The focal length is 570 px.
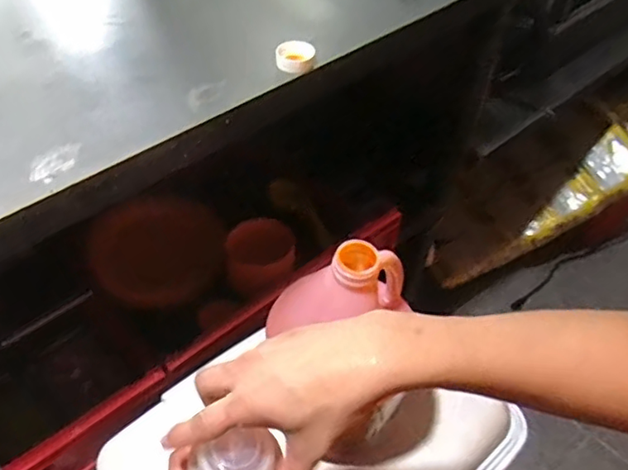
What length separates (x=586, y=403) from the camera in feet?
1.164

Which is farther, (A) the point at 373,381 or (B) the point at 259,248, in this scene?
(B) the point at 259,248

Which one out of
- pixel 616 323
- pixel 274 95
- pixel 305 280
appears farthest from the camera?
pixel 274 95

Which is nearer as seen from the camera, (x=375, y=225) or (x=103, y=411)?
(x=103, y=411)

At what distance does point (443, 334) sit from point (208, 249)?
0.803 meters

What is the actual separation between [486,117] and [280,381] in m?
0.982

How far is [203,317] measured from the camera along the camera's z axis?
2.931 ft

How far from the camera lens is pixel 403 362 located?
1.114 feet

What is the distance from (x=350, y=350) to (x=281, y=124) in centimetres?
83.8

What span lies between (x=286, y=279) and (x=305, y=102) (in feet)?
1.291

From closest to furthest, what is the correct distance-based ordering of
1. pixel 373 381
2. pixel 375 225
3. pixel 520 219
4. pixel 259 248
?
pixel 373 381 → pixel 259 248 → pixel 375 225 → pixel 520 219

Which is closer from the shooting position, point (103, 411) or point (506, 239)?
point (103, 411)

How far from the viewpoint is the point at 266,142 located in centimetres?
112.5

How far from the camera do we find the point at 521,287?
1777 millimetres

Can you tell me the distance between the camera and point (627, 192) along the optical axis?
1.735 metres

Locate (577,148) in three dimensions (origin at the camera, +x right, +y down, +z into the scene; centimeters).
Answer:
(69.0, -22.9, 165.8)

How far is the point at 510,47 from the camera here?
1.181 metres

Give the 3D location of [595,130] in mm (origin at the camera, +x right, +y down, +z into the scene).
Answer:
(728, -271, 1644)

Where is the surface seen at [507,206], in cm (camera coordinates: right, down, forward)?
(52.5, -7.7, 168.1)

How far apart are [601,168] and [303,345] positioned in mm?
1574

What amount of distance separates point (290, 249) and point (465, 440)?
376mm

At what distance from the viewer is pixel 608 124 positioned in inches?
64.37

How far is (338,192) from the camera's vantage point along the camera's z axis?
1.119 meters
